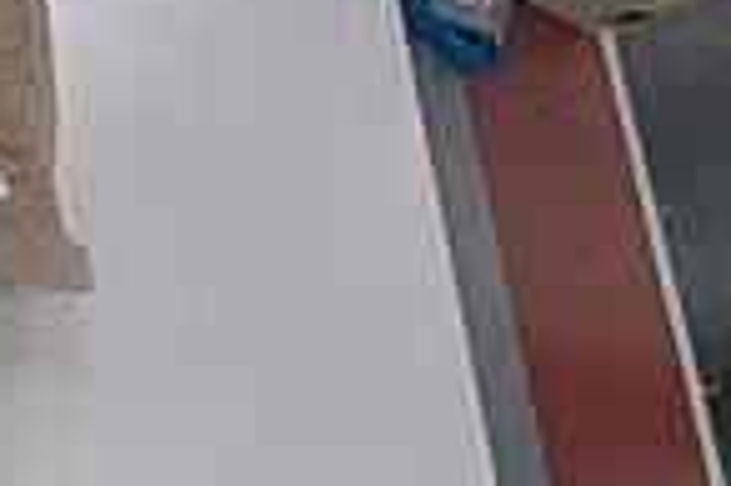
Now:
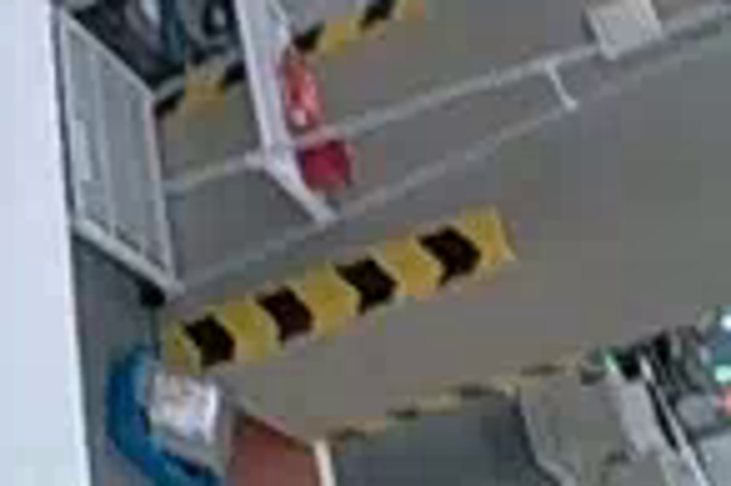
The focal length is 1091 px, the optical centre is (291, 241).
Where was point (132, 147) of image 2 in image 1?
out of view
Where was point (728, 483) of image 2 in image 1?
out of view
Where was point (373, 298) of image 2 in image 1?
out of view
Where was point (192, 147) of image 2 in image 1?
out of view
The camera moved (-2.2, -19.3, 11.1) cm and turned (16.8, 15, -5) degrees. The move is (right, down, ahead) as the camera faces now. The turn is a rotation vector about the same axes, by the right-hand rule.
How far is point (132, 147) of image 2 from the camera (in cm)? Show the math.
Match in image 1: out of view, so can't triangulate
Depth ≈ 247.8 cm
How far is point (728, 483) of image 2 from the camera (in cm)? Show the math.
Match in image 1: out of view, so can't triangulate
Depth ≈ 1224.1 cm
